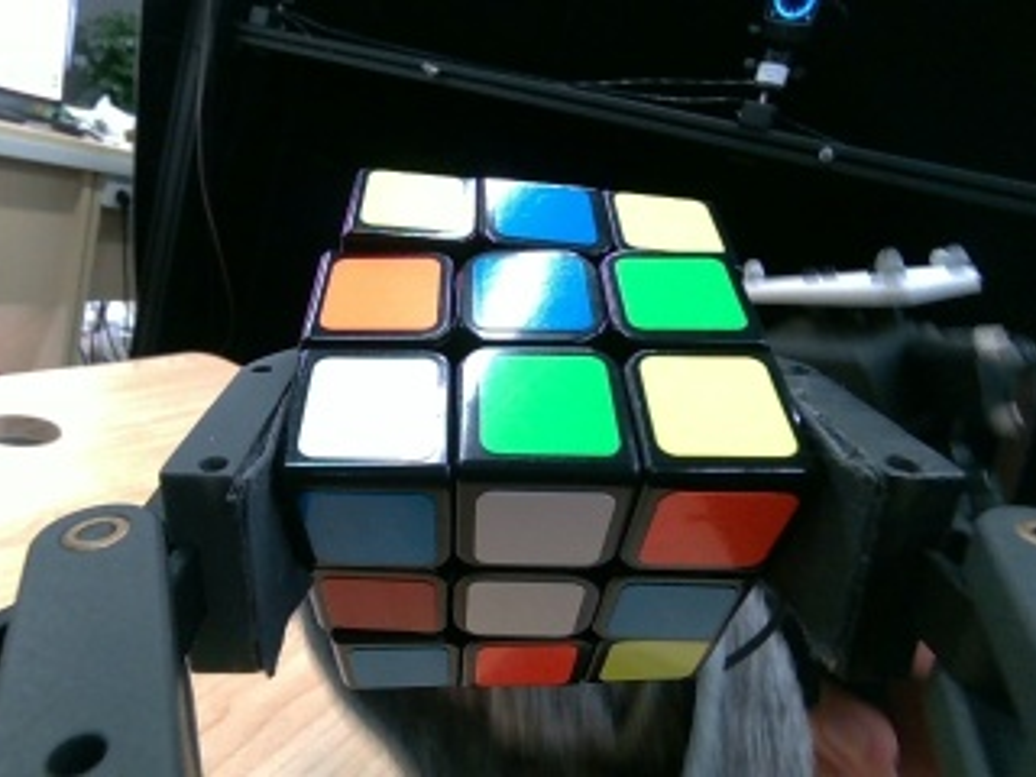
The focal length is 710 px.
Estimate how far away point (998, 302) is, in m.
0.97
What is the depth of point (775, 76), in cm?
102.3
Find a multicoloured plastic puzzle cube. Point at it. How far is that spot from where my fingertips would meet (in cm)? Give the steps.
Where the fingertips would meet: pixel (508, 434), depth ≈ 11.4 cm
Multicoloured plastic puzzle cube: pixel (548, 464), depth ≈ 7.7 cm
Forward = object depth − fingertip depth = 7.7 − 11.4 = -3.7 cm
Right of the fingertips ≈ 0.1 cm
Down from the fingertips ≈ 0.1 cm
Distance = √(forward² + right² + down²) = √((-3.7)² + 0.1² + 0.1²) = 3.7 cm
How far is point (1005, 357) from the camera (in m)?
0.16
